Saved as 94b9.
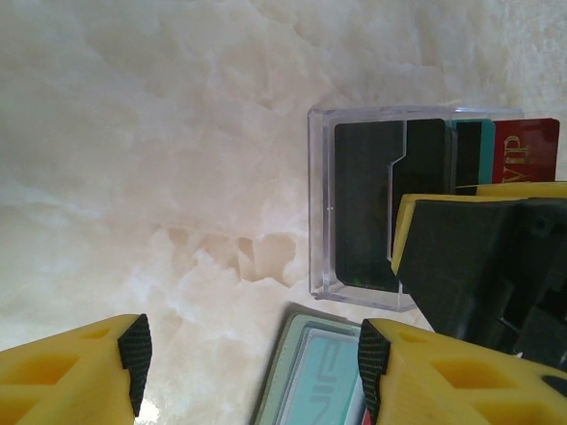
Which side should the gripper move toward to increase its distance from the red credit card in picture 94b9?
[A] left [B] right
A
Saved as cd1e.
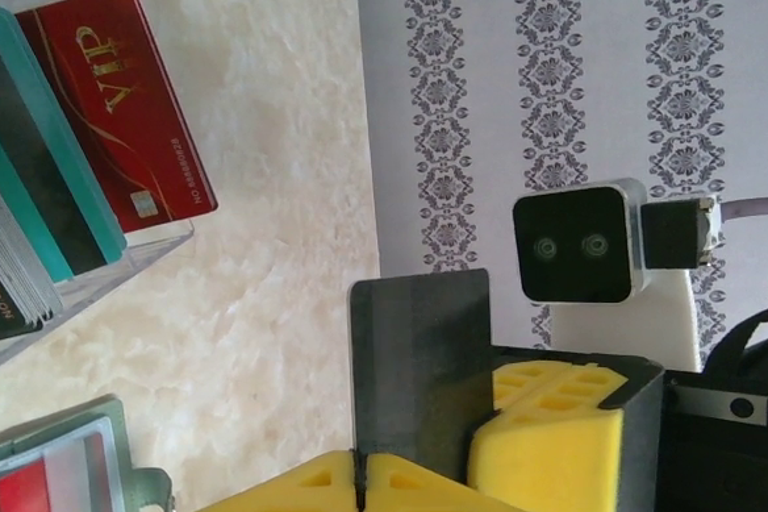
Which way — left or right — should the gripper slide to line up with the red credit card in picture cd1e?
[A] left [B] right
A
